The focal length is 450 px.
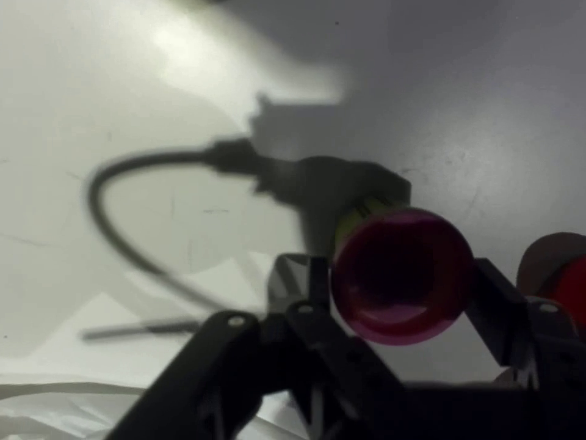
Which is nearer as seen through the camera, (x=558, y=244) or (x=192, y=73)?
(x=192, y=73)

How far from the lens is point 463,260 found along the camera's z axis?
15.4cm

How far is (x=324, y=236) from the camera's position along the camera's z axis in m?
0.207

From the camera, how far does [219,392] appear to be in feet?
0.312

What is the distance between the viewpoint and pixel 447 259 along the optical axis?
0.154 m

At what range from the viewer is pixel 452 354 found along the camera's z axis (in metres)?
0.228

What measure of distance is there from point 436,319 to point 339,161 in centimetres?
7.9

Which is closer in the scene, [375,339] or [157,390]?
[157,390]

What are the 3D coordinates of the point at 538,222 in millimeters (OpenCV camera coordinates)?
(116, 1, 206)

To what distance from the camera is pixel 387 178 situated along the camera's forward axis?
0.652 feet

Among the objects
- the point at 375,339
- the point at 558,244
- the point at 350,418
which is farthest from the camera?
the point at 558,244

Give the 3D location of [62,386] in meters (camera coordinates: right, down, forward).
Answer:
(-0.113, 0.082, 0.226)

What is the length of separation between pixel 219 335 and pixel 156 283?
0.111 meters

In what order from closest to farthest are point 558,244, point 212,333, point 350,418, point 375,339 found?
point 350,418 < point 212,333 < point 375,339 < point 558,244

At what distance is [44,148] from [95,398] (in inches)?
4.60

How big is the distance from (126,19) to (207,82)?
0.038 meters

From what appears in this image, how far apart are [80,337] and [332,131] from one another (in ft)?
0.506

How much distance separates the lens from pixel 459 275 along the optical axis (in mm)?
154

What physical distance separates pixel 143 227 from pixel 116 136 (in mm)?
41

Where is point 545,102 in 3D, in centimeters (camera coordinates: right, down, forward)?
(11.0, -5.1, 19.0)

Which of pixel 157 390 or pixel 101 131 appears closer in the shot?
pixel 157 390

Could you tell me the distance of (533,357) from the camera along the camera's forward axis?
94 millimetres

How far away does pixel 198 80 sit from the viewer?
0.186 m
